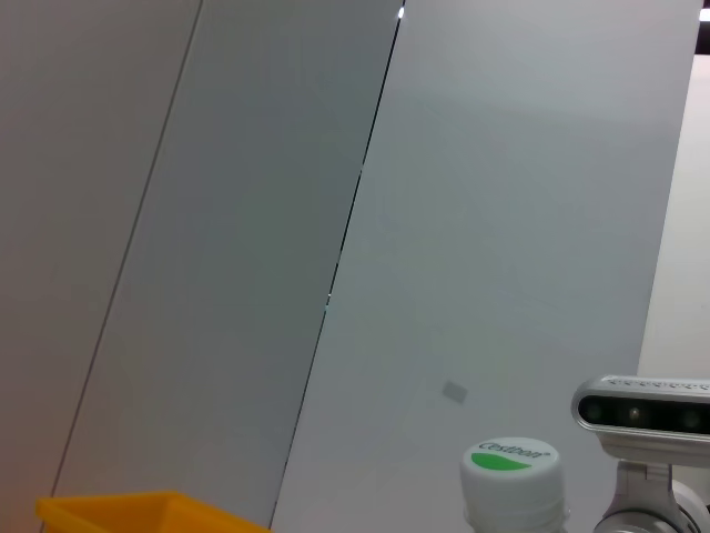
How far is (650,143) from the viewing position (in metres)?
0.836

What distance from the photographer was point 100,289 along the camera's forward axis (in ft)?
1.770

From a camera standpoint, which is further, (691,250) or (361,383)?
(691,250)

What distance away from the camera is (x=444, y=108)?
930mm

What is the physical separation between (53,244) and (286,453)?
1.616 feet

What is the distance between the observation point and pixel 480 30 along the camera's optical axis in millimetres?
936

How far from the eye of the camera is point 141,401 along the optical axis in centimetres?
60.7

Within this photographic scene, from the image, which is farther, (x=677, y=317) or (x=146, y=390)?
(x=677, y=317)

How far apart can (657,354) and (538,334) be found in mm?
1650

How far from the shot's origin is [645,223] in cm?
82.1

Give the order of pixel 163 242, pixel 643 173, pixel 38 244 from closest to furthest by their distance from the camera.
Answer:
pixel 38 244, pixel 163 242, pixel 643 173

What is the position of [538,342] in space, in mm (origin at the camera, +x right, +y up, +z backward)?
(234, -89, -832)

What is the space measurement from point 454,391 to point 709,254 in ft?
5.812

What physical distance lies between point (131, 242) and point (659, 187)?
2.030 feet

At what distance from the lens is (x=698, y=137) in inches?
92.11

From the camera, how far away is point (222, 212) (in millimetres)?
669

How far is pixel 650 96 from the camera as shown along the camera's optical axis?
0.847 m

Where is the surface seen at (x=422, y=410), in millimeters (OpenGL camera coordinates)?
(94, -179, -860)

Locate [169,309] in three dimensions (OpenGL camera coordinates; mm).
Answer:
(-163, -36, -619)

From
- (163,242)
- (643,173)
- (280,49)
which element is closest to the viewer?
(163,242)

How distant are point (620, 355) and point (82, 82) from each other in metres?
0.644

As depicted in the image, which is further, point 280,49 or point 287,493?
point 287,493

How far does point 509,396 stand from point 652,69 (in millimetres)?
446
